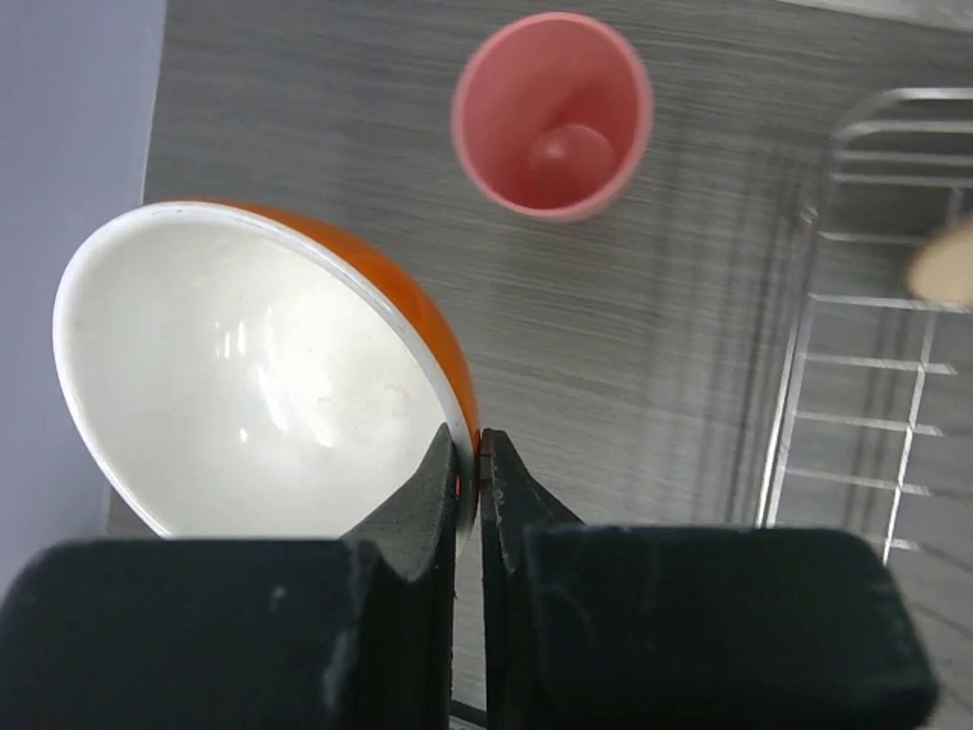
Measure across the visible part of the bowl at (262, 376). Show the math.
True span ≈ 10.7 cm
Edge pixels: (57, 365), (470, 375)
Apparent span = √((470 − 57)² + (375 − 365)²) = 413 px
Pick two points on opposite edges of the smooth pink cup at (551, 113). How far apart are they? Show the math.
True span ≈ 7.8 cm
Edge pixels: (460, 83), (646, 145)
Apparent span = √((646 − 460)² + (145 − 83)²) = 196 px
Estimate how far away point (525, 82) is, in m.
0.27
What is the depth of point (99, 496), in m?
0.45
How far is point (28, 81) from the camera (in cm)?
33.2
